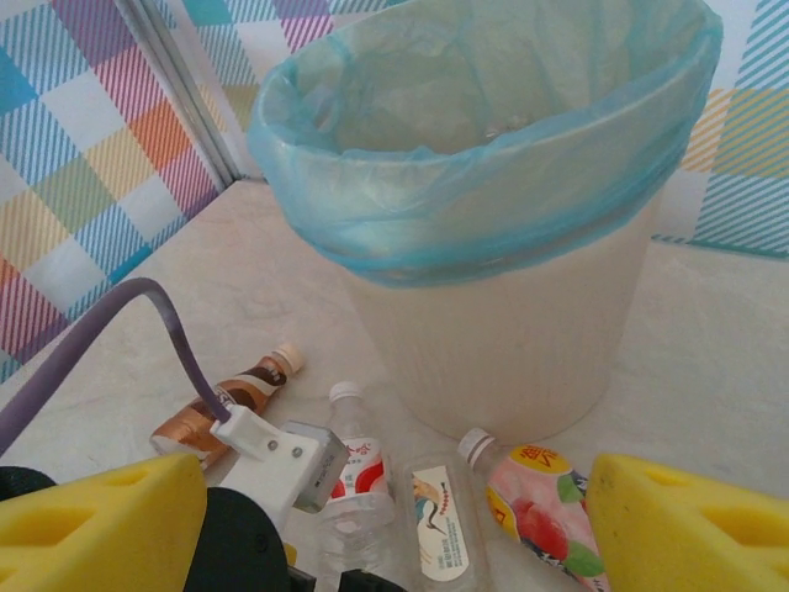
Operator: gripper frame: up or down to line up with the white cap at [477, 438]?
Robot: down
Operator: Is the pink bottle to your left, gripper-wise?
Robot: no
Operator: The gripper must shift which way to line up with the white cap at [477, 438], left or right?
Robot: right
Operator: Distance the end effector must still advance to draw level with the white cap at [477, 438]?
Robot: 22.9 centimetres
